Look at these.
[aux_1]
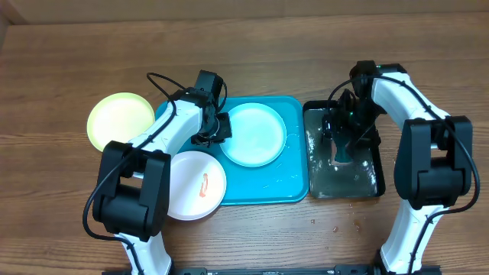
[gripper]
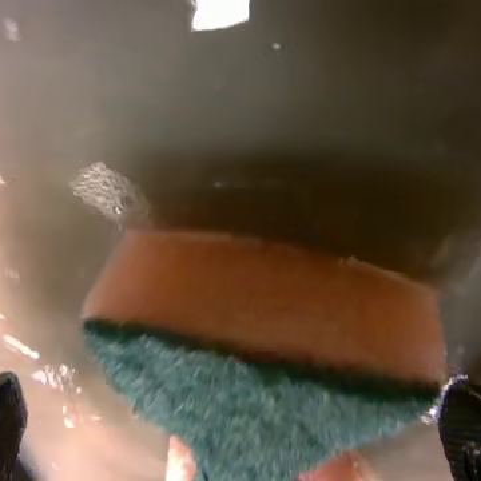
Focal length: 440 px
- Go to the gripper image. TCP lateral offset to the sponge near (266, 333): 0.6 cm to the right
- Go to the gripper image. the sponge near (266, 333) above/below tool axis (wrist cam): 3.0 cm up
